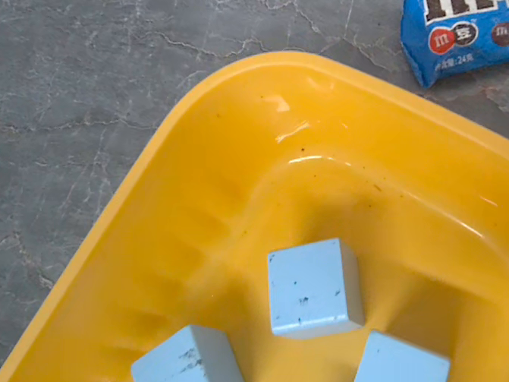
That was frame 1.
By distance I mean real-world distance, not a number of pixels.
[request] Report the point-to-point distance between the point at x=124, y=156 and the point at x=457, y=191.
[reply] 18.1 cm
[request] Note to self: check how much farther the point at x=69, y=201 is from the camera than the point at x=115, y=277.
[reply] 8.8 cm
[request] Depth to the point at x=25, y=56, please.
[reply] 35.1 cm
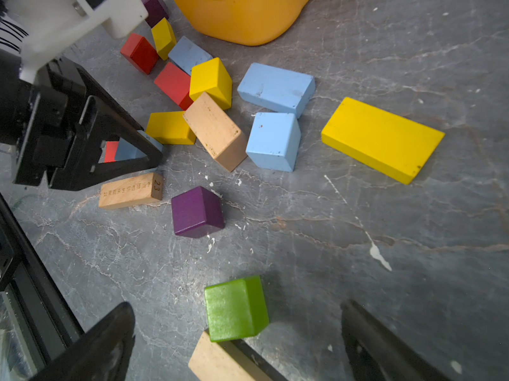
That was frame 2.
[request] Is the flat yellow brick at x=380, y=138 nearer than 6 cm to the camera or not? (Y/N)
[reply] N
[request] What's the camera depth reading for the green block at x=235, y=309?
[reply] 12.7 cm
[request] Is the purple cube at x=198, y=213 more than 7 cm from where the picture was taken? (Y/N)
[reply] Y
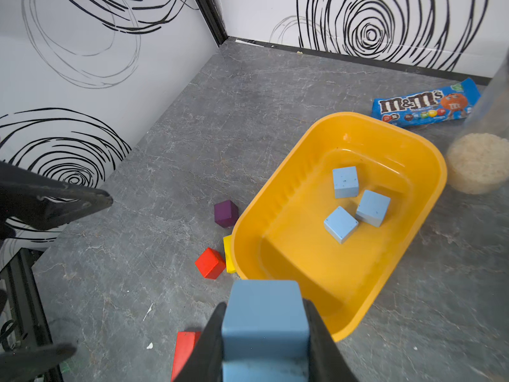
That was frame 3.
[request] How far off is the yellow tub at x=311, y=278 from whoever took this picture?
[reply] 27.4 cm
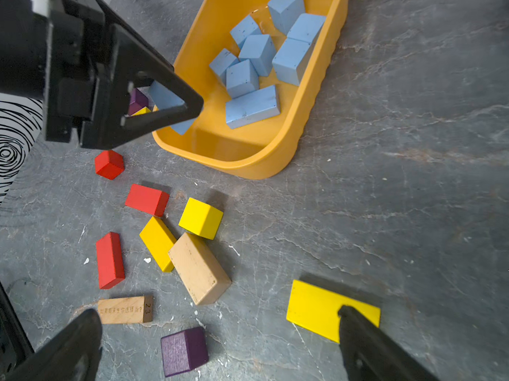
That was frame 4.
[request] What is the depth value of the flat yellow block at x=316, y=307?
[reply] 19.9 cm
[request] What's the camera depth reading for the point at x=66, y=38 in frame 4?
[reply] 10.0 cm
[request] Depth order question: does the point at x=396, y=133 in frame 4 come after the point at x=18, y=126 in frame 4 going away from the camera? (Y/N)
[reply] N
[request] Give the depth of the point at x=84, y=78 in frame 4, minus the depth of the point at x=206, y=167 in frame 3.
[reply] -31.1 cm
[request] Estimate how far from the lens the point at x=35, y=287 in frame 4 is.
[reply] 34.7 cm
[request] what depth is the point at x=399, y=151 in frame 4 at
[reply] 22.5 cm
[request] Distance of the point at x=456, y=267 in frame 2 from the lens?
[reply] 12.5 cm
